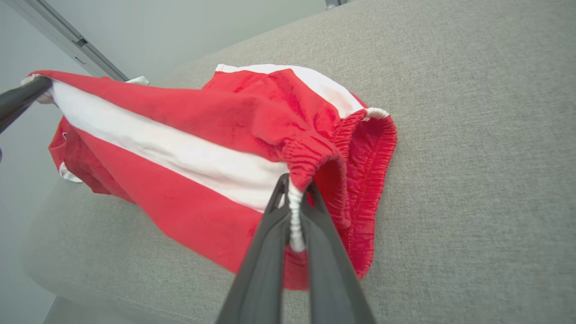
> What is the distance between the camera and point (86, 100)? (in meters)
0.187 m
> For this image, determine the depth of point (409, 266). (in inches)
5.8 in
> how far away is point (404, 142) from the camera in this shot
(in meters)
0.182 m
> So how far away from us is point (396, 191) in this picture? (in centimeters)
16.7 cm
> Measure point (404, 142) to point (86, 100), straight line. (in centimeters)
27.5 cm
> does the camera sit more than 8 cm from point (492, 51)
Yep
